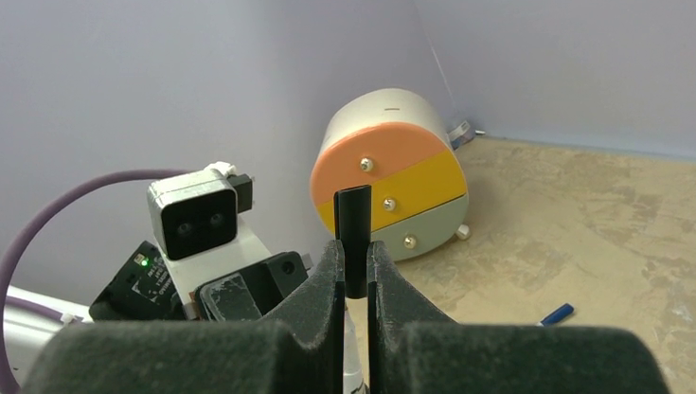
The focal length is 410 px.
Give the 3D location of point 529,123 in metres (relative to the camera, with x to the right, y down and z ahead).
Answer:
(0.358, -0.144, 0.793)

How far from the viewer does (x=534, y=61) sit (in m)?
0.696

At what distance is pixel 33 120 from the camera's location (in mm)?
588

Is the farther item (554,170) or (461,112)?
(461,112)

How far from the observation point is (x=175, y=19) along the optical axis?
646mm

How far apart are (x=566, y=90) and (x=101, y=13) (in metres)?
0.736

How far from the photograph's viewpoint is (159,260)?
283 millimetres

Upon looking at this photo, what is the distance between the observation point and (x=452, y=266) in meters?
0.639

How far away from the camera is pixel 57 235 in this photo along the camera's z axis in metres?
0.631

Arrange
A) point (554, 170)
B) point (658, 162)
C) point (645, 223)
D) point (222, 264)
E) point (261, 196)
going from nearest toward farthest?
point (222, 264)
point (645, 223)
point (658, 162)
point (554, 170)
point (261, 196)

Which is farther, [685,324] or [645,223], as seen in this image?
[645,223]

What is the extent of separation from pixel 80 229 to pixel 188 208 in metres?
0.547

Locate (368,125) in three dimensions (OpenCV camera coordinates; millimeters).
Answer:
(30, -100, 575)

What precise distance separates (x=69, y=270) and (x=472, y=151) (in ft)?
2.540

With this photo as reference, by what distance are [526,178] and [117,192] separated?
2.251 feet

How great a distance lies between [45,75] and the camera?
1.917ft

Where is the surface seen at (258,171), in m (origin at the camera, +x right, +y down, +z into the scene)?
(-0.164, -0.046, 0.759)

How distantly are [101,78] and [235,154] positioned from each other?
0.744 feet

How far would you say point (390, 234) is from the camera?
2.128 ft

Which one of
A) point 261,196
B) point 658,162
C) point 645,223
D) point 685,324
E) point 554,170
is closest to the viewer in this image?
point 685,324

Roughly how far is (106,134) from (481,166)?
665 millimetres

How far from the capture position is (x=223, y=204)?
0.226 metres

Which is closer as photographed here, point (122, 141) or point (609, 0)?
point (609, 0)
